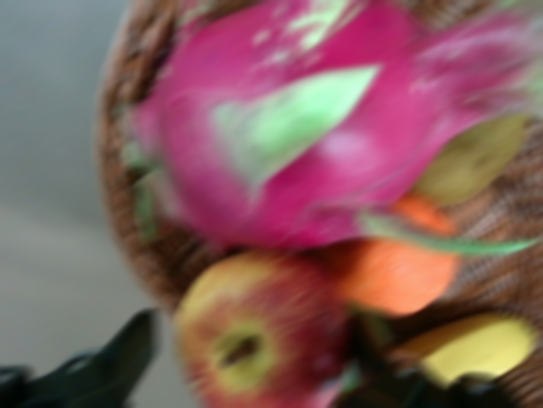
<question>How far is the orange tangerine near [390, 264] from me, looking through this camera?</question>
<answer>~0.150 m</answer>
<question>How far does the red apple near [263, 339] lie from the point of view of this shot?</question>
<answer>~0.119 m</answer>
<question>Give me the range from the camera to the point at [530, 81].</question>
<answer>~0.088 m</answer>
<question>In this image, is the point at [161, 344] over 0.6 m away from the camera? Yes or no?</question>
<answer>no</answer>
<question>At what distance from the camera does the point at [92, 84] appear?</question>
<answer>~0.193 m</answer>
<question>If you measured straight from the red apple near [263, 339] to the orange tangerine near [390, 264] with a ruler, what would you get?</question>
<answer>~0.069 m</answer>
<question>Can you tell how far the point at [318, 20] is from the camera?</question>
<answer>~0.091 m</answer>
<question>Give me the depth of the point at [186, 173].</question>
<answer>~0.106 m</answer>
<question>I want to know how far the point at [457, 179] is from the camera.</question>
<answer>~0.158 m</answer>
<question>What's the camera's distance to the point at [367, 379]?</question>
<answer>~0.120 m</answer>
